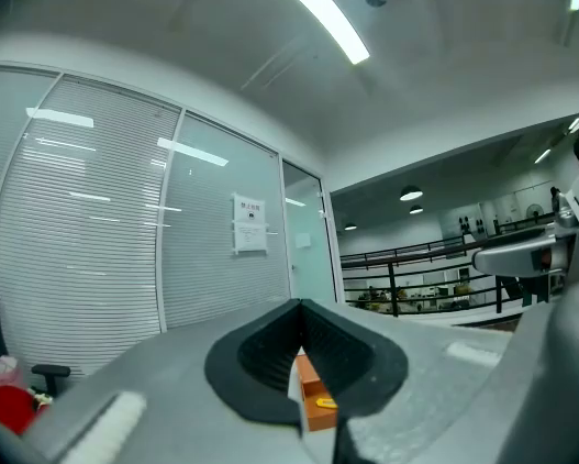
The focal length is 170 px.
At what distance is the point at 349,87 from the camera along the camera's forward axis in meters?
1.904

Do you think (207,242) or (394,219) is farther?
(394,219)

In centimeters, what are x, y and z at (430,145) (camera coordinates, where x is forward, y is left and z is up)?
(151.1, -175.1, 104.7)

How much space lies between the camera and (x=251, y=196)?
141.2cm

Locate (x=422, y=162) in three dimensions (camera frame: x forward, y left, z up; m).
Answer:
(1.634, -1.680, 0.857)

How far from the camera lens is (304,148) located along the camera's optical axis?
2.213 m

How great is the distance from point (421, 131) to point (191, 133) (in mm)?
2592

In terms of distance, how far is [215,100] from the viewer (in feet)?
4.093

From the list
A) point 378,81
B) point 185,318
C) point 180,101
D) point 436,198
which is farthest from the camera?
point 436,198

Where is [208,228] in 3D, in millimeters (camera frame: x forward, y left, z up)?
(1101, 567, 21)

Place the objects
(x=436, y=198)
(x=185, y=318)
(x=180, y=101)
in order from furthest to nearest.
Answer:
(x=436, y=198), (x=180, y=101), (x=185, y=318)

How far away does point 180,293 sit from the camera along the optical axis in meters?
0.900

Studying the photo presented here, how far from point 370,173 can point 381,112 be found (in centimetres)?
100.5

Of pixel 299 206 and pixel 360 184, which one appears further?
pixel 360 184

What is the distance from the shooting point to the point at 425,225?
4.369 m

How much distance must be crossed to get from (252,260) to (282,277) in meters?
0.365

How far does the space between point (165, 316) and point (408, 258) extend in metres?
2.511

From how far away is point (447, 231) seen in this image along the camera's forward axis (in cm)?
405.5

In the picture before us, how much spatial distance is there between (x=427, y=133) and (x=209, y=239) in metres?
2.684

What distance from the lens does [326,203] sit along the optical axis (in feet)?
7.887

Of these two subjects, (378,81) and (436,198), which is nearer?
(378,81)

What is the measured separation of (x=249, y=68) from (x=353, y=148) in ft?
6.011

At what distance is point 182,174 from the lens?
100.9 centimetres
